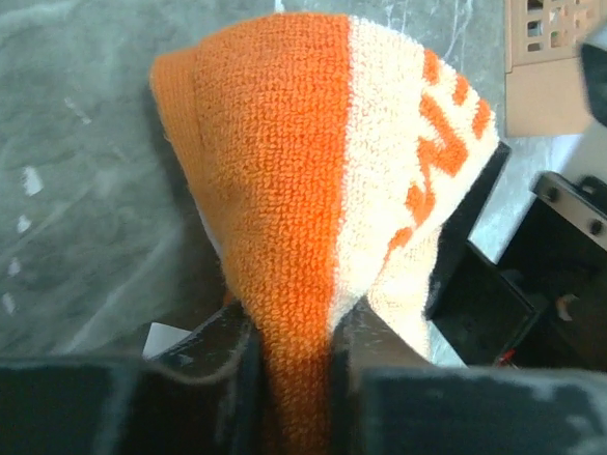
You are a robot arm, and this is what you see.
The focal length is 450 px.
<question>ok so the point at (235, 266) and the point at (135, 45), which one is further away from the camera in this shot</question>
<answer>point at (135, 45)</answer>
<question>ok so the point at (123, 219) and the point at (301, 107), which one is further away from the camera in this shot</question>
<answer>point at (123, 219)</answer>
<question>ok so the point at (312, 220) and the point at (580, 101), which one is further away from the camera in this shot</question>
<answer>point at (580, 101)</answer>
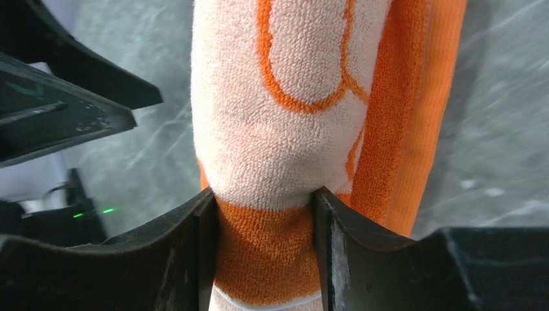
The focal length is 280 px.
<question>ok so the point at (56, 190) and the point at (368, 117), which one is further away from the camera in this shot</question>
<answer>point at (56, 190)</answer>
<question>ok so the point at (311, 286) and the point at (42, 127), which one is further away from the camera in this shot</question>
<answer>point at (42, 127)</answer>
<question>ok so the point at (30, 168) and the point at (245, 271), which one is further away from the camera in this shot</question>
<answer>point at (30, 168)</answer>
